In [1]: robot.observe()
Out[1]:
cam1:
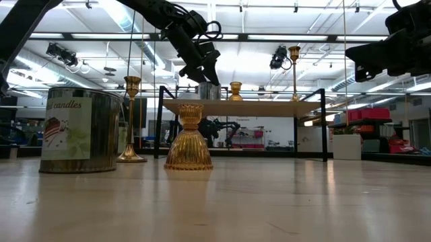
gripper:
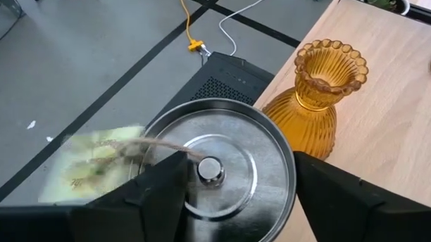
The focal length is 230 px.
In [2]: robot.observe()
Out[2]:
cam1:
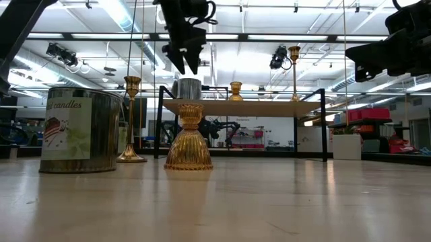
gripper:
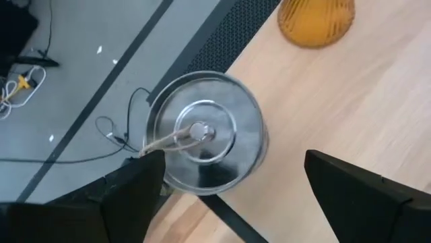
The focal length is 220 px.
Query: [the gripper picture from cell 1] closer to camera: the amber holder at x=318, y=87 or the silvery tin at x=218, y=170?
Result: The silvery tin, I think.
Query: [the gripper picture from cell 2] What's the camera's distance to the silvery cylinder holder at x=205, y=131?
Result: Around 4.9 inches.
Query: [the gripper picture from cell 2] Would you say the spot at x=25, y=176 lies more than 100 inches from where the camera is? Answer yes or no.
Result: no
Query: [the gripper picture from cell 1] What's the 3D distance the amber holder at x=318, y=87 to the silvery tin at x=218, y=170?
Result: Looks like 2.7 inches.
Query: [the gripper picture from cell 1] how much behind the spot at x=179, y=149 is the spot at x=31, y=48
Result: Around 60.2 inches, I think.
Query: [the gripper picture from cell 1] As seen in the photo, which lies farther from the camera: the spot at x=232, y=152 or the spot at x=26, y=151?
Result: The more distant is the spot at x=26, y=151.
